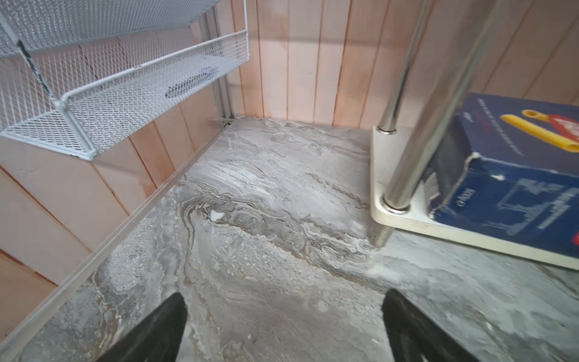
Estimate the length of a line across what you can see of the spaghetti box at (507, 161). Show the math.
Actual size ≈ 14.9 cm
Edge pixels: (498, 238), (516, 98)
Size in the image = √((516 - 498)² + (238 - 98)²) = 141 px
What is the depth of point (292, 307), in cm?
20.9
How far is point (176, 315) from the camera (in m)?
0.085
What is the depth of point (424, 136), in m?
0.164
